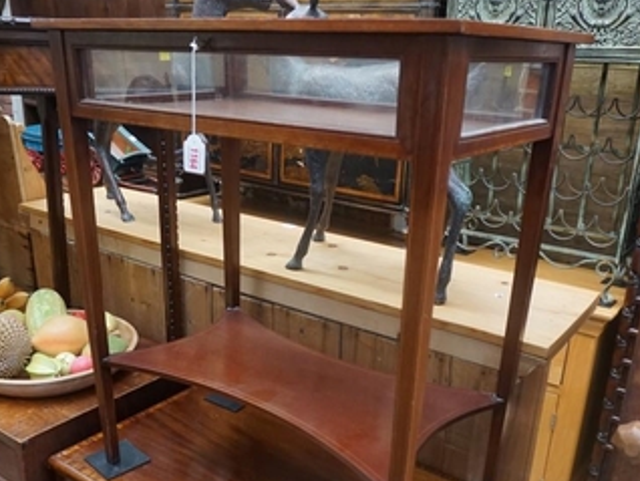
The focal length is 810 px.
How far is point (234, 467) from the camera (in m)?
1.508
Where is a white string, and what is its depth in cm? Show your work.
Location: (194, 85)
Opposite edges: (194, 131), (196, 37)
Size in the image = √((196 − 194)² + (131 − 37)²) = 94 px
True size ≈ 12.9 cm
Distance = focal length × true size / size in the image = 810 × 12.9 / 94 = 111.2 cm
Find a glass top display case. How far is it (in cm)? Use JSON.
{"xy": [314, 109], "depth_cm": 108.4}
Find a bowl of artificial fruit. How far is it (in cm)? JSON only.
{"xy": [37, 341], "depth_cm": 173.5}
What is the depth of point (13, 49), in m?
1.647
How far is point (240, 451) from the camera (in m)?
1.554
